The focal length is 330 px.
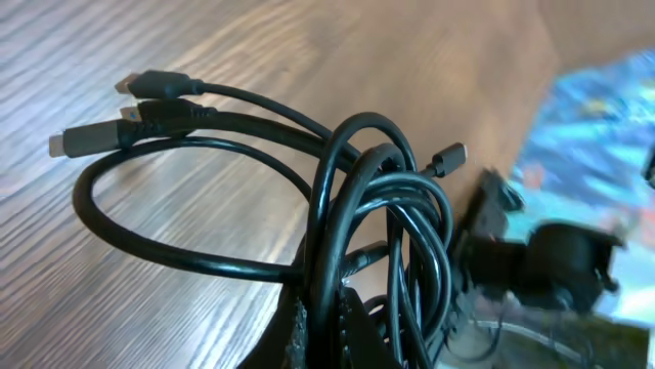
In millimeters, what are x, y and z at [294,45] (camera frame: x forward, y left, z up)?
(333, 35, 139)

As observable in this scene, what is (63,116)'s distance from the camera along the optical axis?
224 mm

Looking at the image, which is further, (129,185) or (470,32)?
(470,32)

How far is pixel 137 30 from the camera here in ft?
0.829

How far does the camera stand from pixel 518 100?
23.49 inches

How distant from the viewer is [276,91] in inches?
12.55

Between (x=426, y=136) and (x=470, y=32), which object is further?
(x=470, y=32)

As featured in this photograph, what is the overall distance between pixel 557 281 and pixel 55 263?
40.6 centimetres

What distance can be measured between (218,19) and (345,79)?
0.142 metres

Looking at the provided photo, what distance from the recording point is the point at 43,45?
0.721ft

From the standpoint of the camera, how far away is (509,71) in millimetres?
586

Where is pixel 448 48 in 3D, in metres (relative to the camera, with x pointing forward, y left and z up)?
(0.485, -0.176, 0.199)

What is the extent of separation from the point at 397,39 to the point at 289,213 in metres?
0.268

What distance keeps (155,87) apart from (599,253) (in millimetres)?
392

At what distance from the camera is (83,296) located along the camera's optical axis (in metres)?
0.224

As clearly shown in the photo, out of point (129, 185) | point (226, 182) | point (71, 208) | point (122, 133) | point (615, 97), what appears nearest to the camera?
point (122, 133)

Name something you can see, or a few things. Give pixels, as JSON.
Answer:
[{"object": "smaller plug", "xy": [448, 156]}]

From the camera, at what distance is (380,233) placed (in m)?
0.386
